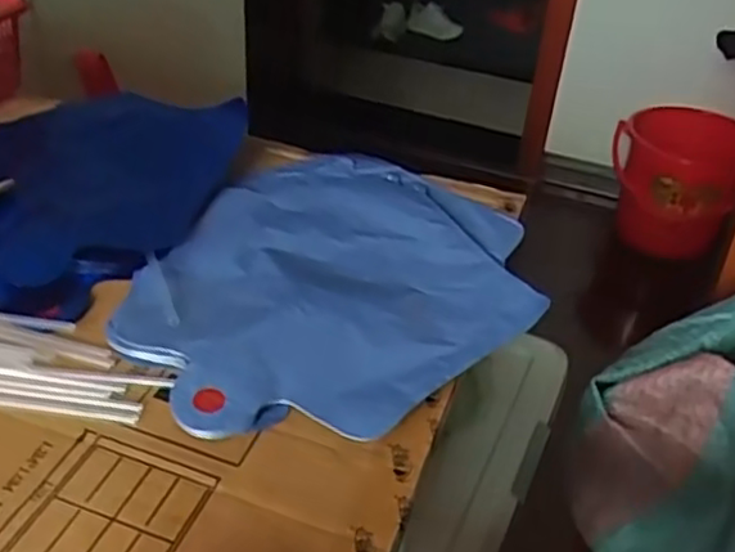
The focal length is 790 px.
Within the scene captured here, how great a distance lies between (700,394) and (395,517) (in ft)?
1.180

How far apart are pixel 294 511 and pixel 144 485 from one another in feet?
0.229

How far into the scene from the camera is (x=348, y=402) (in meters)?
0.395

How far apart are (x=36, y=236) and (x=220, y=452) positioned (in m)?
0.213

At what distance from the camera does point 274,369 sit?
402 millimetres

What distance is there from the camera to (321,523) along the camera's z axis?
350 millimetres

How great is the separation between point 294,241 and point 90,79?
0.576 m

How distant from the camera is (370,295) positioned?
473mm

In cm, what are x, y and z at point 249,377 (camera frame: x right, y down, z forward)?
(-5.9, 5.1, 39.7)

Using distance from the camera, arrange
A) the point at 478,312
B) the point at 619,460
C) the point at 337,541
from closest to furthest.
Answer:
the point at 337,541, the point at 478,312, the point at 619,460

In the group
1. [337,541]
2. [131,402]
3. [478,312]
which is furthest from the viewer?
[478,312]

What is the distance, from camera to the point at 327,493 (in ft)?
1.191

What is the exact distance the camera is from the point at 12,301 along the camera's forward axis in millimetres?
446

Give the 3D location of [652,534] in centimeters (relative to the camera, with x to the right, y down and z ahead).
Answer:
(22.6, 20.5, 62.8)

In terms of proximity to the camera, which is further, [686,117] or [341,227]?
[686,117]

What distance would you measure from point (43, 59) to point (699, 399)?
77.8 centimetres

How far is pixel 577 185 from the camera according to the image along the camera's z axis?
2432 mm

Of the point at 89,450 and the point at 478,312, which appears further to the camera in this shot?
the point at 478,312

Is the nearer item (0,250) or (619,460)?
(0,250)

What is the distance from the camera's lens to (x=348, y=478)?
371mm

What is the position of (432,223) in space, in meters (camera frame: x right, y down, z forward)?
(0.045, -0.037, 0.550)

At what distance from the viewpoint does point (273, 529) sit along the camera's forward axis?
1.132 feet

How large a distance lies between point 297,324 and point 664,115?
6.239 feet
